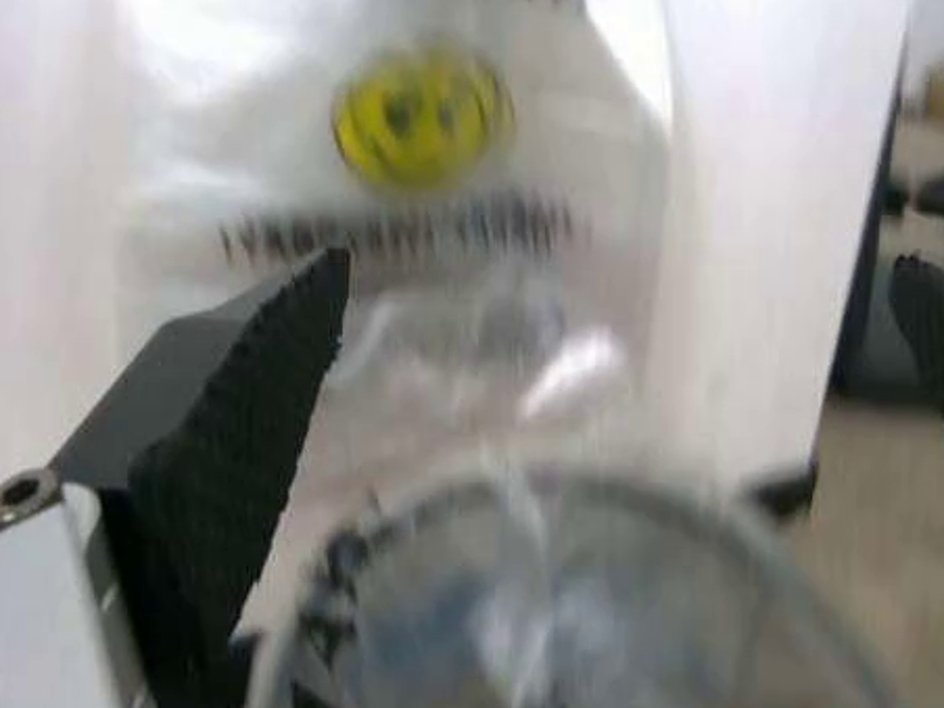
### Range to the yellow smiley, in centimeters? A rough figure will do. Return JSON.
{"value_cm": 42}

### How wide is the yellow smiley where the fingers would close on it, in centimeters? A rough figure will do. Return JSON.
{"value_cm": 10}

